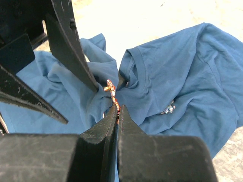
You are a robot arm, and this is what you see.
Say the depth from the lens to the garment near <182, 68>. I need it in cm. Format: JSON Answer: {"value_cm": 29.1}
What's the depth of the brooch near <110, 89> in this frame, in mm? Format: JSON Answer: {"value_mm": 155}
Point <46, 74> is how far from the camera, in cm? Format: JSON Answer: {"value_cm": 35.9}
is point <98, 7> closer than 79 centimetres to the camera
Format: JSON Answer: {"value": true}
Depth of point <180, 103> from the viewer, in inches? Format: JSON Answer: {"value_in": 11.0}
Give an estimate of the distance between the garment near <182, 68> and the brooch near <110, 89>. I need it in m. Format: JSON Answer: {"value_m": 0.190}
